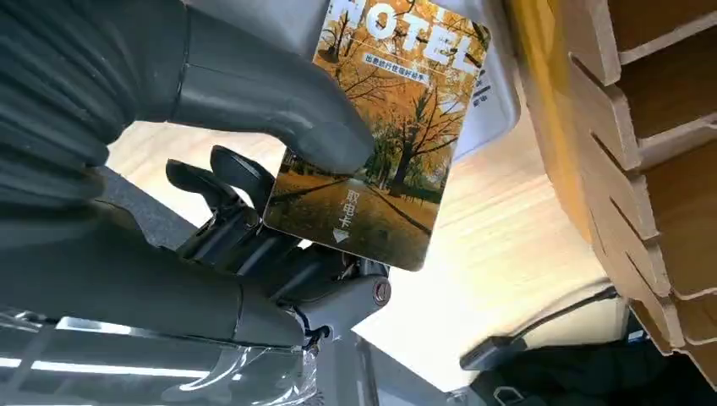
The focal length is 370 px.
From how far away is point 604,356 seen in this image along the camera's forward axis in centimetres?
49.2

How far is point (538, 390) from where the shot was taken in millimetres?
457

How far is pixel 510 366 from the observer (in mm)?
481

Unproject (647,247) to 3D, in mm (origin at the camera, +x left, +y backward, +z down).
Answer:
(-97, -122, 14)

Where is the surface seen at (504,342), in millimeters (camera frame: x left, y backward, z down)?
(-176, -441, 167)

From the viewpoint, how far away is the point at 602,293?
1.348 ft

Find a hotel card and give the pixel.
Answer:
(384,127)

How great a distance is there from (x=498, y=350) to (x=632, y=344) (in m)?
0.226

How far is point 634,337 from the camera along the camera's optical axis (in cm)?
51.2

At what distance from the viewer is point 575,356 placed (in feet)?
1.588

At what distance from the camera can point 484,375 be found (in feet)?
1.666

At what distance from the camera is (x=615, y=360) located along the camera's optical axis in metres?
0.493
